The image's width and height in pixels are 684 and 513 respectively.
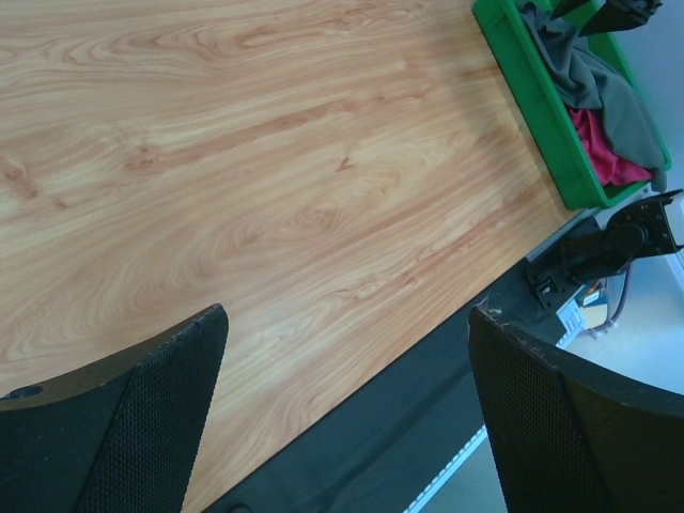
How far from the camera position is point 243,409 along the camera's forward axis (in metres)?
0.344

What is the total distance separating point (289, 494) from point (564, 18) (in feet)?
2.526

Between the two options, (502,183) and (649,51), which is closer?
(502,183)

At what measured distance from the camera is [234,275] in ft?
1.201

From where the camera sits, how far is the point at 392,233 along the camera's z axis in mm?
458

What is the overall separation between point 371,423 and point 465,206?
0.934ft

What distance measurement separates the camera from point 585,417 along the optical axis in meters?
0.074

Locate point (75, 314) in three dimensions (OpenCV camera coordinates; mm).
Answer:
(-201, 41, 303)

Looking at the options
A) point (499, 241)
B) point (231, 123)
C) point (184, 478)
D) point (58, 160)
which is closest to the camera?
point (184, 478)

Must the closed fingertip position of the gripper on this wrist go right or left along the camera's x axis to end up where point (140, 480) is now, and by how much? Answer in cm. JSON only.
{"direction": "left", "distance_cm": 4.3}

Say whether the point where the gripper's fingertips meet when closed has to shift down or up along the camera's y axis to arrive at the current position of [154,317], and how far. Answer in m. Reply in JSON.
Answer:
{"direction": "down", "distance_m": 0.026}

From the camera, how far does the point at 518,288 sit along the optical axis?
20.88 inches

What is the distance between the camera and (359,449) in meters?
0.381

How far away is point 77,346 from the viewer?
30.0 centimetres

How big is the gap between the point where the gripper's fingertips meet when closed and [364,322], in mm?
272

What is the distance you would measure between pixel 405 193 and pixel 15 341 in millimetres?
377

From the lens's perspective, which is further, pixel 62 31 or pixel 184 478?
pixel 62 31

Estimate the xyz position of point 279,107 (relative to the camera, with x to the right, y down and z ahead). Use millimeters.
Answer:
(-71, -156, 426)

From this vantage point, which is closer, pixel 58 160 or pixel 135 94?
pixel 58 160

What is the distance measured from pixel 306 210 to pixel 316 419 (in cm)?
19.7

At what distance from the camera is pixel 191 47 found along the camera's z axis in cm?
39.4

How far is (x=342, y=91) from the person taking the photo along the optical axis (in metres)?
0.469

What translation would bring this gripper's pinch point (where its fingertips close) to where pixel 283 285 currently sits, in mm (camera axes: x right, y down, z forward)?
(-59, 4, 236)

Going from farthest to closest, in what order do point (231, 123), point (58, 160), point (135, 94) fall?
point (231, 123) > point (135, 94) > point (58, 160)

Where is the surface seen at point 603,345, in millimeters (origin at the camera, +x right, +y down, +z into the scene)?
(358, 121, 581)

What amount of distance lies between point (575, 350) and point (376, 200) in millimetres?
342

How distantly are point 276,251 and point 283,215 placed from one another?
1.47 inches
